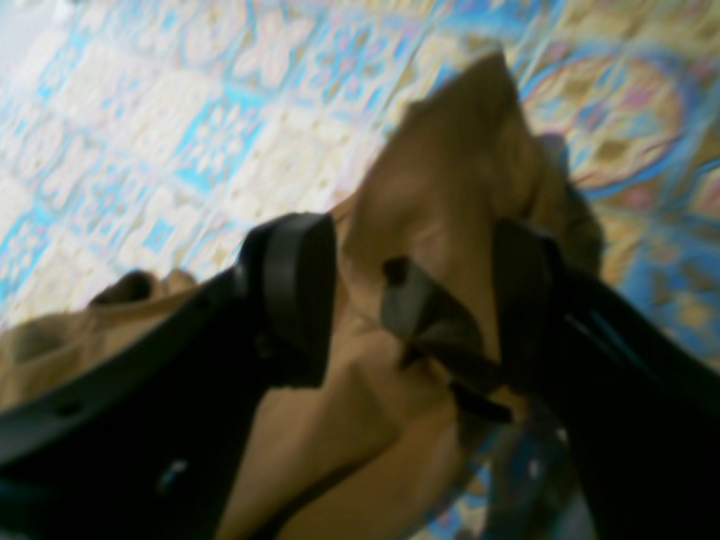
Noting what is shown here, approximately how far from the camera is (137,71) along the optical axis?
416 mm

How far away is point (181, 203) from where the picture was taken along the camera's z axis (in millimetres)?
325

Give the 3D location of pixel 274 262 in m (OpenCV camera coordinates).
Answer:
(-0.017, -0.001, 0.086)

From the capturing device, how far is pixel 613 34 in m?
0.204

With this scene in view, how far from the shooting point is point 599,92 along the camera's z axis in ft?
0.651

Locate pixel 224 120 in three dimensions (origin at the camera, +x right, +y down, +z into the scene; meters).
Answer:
(-0.103, -0.116, 0.332)

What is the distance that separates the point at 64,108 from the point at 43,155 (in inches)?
2.16

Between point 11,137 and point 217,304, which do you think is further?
point 11,137

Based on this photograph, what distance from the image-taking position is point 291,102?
0.304m

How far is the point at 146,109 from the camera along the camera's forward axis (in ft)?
1.271

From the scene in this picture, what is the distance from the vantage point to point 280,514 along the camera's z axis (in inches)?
6.60

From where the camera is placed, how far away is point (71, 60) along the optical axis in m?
0.488

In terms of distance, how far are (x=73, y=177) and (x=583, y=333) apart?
0.464m

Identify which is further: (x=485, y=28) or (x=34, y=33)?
(x=34, y=33)

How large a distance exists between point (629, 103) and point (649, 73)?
19mm

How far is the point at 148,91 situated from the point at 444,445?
0.401 meters

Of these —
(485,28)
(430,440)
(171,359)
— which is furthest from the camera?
(485,28)

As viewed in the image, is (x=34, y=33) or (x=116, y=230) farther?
(x=34, y=33)

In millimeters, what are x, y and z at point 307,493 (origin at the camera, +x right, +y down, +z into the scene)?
(-20, 88, 165)

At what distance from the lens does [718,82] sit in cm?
17.3

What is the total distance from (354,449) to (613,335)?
0.392 feet

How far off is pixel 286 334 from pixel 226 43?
1.176 ft

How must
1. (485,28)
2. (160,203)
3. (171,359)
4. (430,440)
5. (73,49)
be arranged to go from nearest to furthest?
(171,359) < (430,440) < (485,28) < (160,203) < (73,49)
